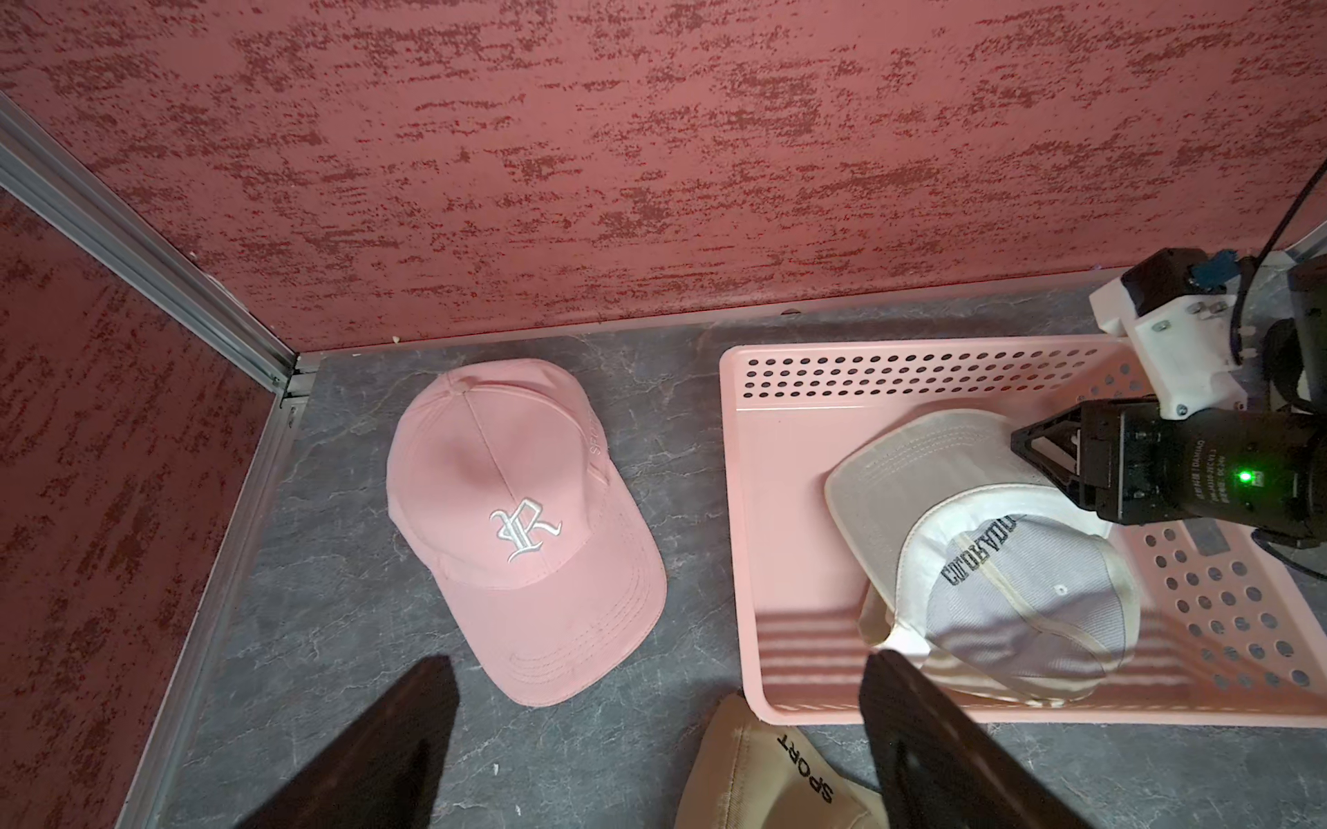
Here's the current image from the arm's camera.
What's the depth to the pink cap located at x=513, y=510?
32.7 cm
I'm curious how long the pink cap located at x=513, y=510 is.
24.2 cm
